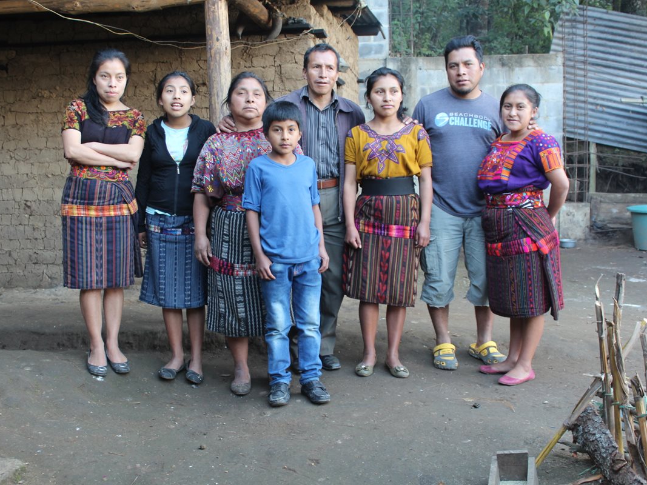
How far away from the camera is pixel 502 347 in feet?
15.1

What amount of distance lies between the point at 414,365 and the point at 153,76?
413 centimetres

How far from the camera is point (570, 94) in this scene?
1032 centimetres

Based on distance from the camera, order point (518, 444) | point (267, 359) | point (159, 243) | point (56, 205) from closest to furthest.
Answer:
1. point (518, 444)
2. point (159, 243)
3. point (267, 359)
4. point (56, 205)

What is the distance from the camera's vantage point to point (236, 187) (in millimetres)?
3496

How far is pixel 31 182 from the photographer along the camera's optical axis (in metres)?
7.00

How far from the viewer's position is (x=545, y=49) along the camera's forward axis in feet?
42.4

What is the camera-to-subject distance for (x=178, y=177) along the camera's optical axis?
369 centimetres

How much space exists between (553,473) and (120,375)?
2353 mm

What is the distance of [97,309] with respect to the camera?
374 centimetres

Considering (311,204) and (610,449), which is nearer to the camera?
(610,449)

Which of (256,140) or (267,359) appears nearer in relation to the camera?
(256,140)

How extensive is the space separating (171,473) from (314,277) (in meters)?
1.21

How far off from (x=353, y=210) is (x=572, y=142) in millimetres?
7612

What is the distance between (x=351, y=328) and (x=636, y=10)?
10023 millimetres

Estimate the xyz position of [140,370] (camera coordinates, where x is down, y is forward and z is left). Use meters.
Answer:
(0.75, 3.89, 1.07)

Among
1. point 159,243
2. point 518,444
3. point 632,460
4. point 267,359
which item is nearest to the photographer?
point 632,460

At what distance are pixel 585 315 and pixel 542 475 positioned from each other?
3429mm

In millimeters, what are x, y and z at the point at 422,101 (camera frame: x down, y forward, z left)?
(-854, 4053, -598)

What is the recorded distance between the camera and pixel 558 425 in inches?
128

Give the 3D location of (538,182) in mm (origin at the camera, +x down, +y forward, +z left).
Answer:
(-330, 3700, -1189)

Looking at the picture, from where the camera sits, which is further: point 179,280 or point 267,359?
point 267,359

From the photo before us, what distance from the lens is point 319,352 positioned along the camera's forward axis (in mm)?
4086
